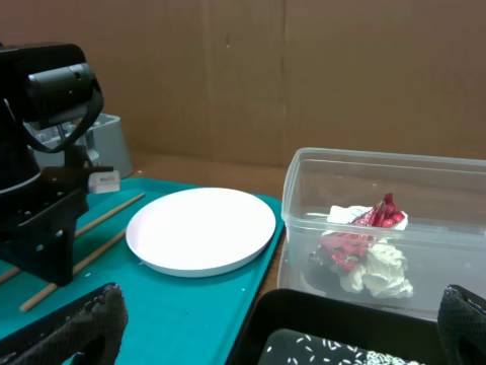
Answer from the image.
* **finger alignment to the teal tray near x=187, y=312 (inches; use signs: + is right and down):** (-3.6, +6.9)
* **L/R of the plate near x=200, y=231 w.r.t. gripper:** left
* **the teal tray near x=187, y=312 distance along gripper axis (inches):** 6.4
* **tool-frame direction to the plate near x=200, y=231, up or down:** down
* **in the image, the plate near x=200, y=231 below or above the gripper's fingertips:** above
